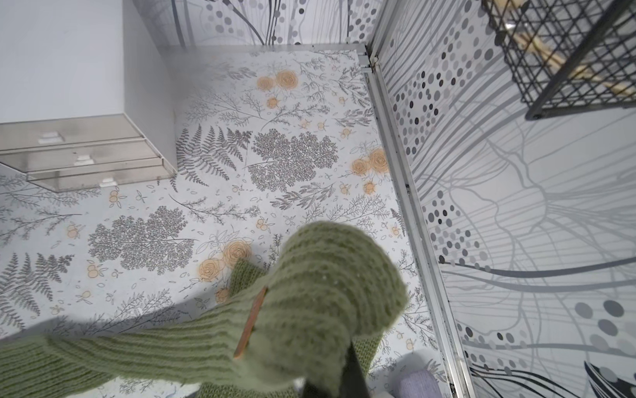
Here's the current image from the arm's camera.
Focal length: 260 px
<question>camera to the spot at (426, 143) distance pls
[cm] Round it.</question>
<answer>46 cm</answer>
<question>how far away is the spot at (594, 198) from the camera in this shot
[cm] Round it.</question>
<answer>23 cm</answer>
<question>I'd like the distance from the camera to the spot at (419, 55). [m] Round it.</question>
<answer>0.45 m</answer>
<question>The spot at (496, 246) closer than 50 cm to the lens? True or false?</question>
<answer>true</answer>
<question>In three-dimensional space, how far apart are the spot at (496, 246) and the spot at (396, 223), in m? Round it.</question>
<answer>0.15 m</answer>
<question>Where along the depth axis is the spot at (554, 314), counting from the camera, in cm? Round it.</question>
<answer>28 cm</answer>
